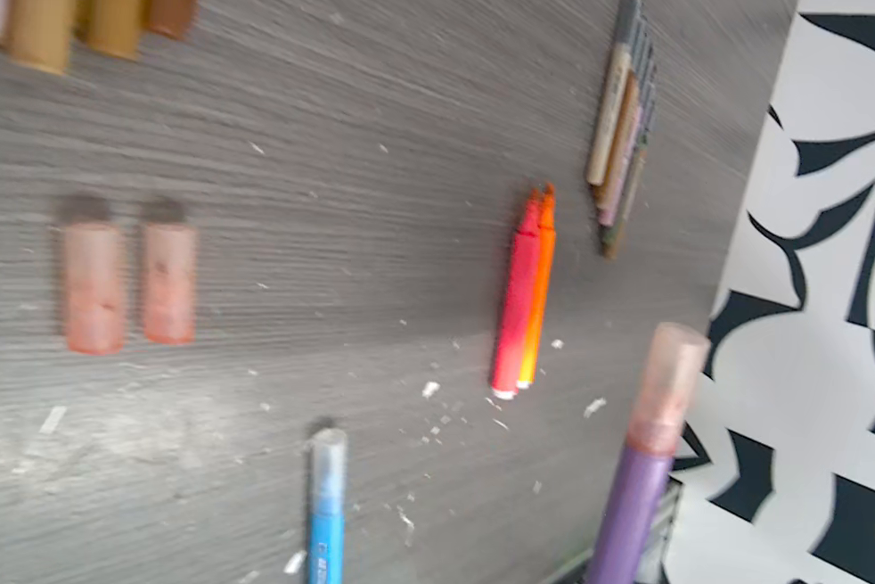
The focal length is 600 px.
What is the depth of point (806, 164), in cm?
72.7
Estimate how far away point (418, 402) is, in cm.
32.6
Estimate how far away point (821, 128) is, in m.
0.72
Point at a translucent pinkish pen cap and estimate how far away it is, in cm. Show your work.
Pixel: (679, 349)
Opposite edges: (645, 453), (686, 326)
Apparent span = sqrt((686 - 645)^2 + (453 - 326)^2) = 133 px
True span ≈ 3.7 cm
Depth = focal length * true span / apparent span = 600 * 3.7 / 133 = 16.7 cm
